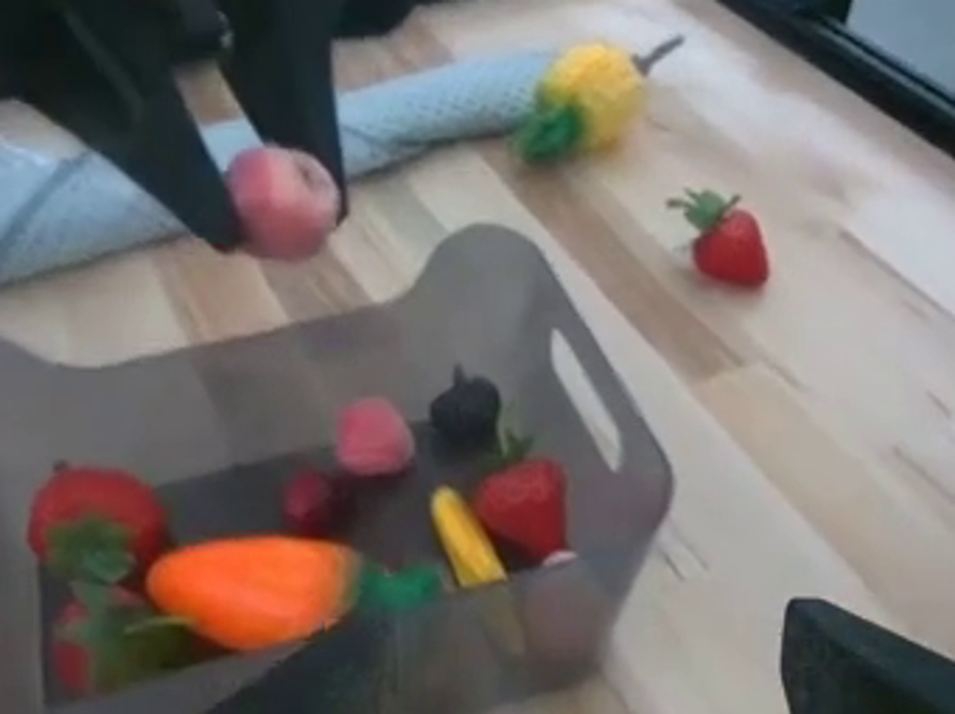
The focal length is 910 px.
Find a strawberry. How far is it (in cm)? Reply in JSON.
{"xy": [732, 261], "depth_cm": 39.9}
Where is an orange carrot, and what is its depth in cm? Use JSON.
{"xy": [259, 589], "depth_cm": 26.2}
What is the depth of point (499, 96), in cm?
47.9
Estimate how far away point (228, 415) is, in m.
0.322
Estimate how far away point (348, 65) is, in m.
0.540
